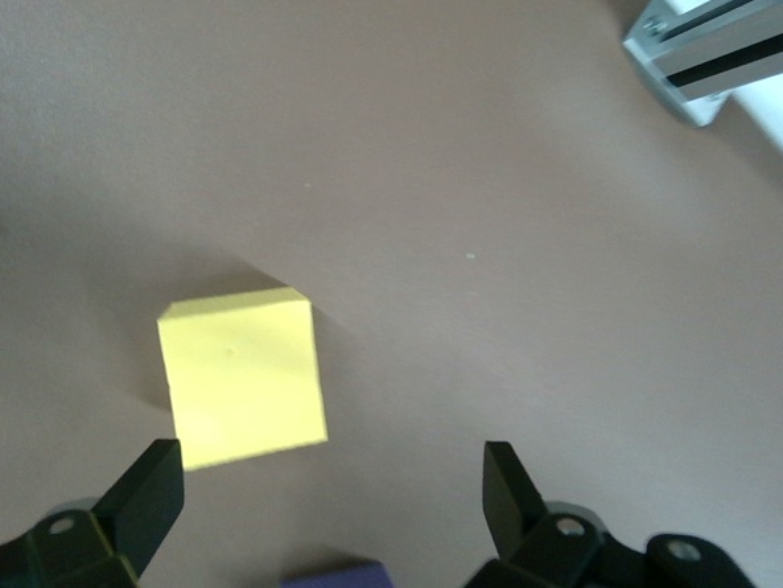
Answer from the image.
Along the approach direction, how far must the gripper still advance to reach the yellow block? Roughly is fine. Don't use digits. forty-five millimetres
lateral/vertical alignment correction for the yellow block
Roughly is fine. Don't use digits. left by forty-one millimetres, up by twenty-nine millimetres
